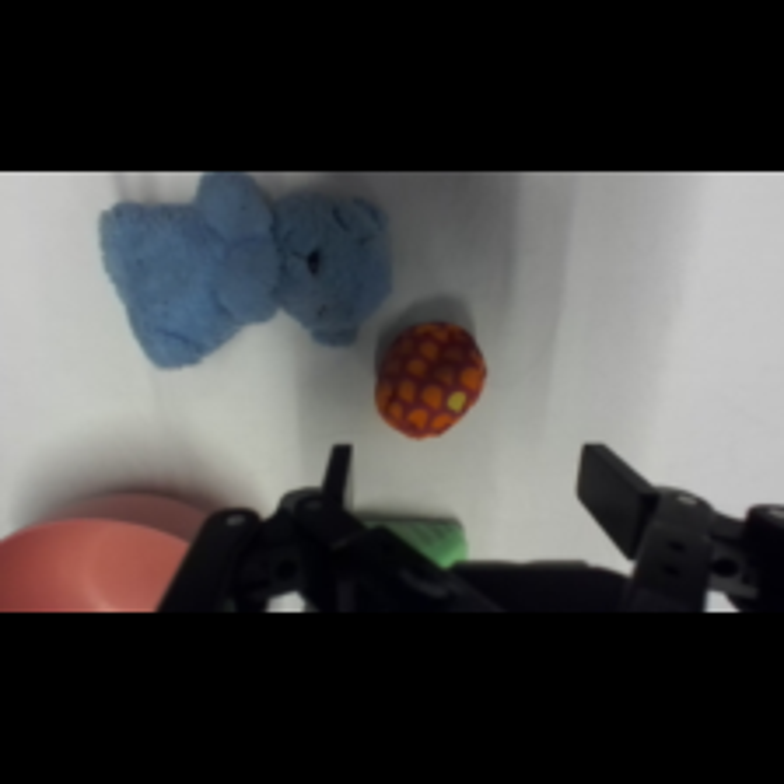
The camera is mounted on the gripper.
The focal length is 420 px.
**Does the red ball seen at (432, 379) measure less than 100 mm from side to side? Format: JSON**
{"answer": true}

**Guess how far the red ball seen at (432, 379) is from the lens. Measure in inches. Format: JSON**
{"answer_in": 8.6}

